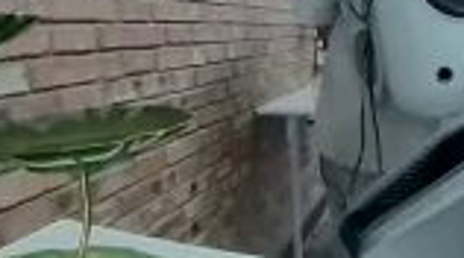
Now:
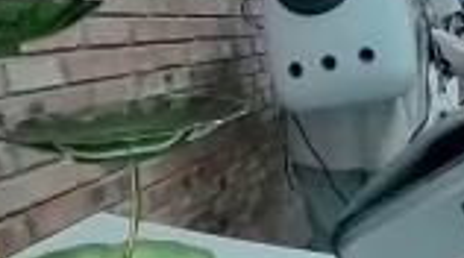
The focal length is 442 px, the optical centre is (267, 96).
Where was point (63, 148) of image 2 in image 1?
[8, 157]
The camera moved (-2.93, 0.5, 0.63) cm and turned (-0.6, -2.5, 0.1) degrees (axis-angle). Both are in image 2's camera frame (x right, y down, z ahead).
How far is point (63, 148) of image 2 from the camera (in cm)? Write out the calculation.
In image 1: (8, 157)
Lens distortion: too large to triangulate
Depth: about 27.9 cm
